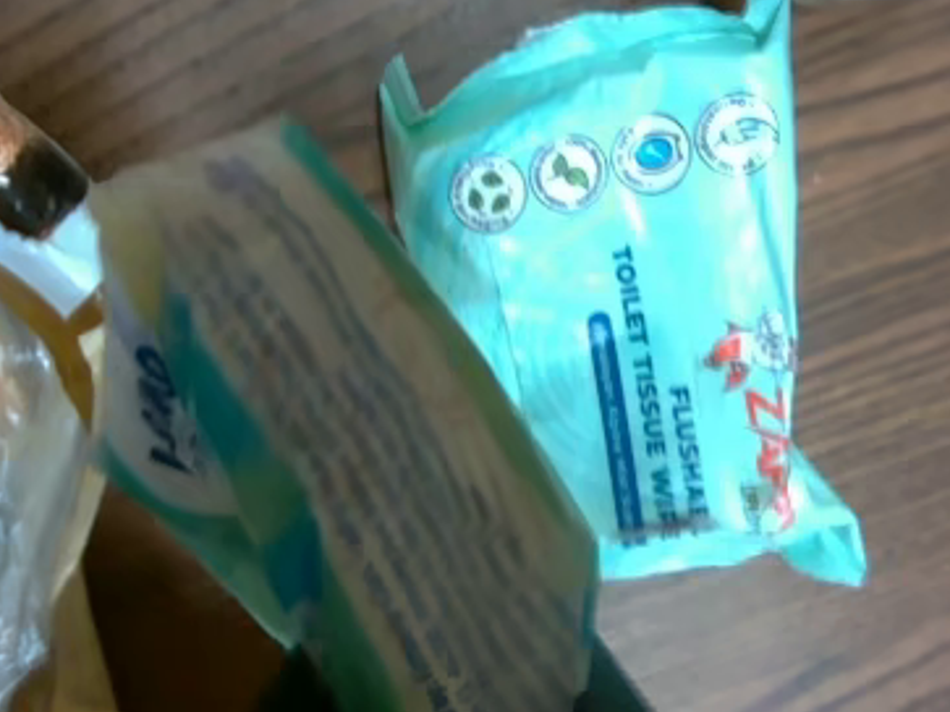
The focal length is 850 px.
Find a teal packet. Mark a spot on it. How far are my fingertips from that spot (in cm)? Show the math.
Where the fingertips would meet: pixel (443, 649), depth ~ 9.5 cm
Teal packet: pixel (595, 171), depth ~ 15.6 cm
Ahead = object depth - fingertip depth = 15.6 - 9.5 = 6.1 cm
Right of the fingertips ~ 2.7 cm
Down from the fingertips ~ -6.6 cm
Total distance = sqrt(ahead**2 + right**2 + down**2) = sqrt(6.1**2 + 2.7**2 + (-6.6)**2) = 9.4 cm
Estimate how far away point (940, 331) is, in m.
0.193
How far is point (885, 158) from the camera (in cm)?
18.2
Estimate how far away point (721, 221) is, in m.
0.155
